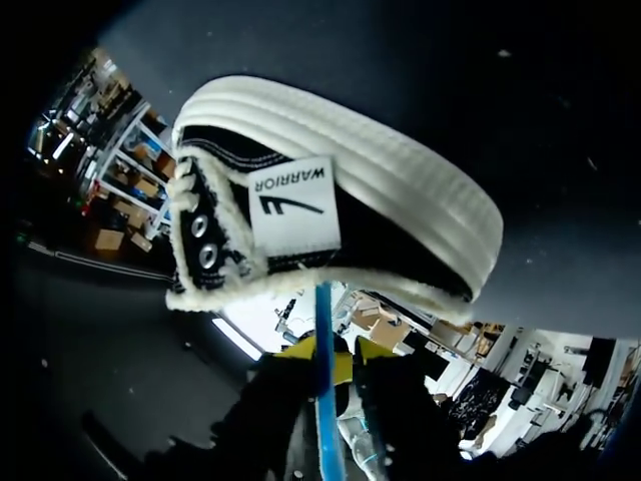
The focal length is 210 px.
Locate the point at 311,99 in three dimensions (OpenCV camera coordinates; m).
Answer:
(-0.010, -0.071, 0.076)

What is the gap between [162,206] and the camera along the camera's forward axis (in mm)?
2200

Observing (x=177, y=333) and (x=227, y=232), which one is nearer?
(x=227, y=232)

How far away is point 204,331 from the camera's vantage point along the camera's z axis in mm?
3478

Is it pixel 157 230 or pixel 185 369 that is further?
pixel 185 369

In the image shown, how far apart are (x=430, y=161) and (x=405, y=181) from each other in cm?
1.5

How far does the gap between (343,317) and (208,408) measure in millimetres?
3083

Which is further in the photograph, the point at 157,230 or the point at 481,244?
the point at 157,230

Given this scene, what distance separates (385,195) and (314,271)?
3.6 centimetres

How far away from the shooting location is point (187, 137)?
96mm

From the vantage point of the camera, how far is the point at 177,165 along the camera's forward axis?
105 millimetres

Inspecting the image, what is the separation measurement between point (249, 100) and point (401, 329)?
1.869m

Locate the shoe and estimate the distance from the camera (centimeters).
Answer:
(401, 189), 7.0 centimeters

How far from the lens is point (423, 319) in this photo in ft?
4.223

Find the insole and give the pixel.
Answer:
[323, 421]

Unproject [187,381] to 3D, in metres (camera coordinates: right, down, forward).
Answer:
(-2.551, 2.180, 2.503)

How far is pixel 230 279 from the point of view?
74 millimetres

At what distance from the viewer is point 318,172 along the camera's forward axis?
2.82 inches

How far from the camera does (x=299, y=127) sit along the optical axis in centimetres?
7.6
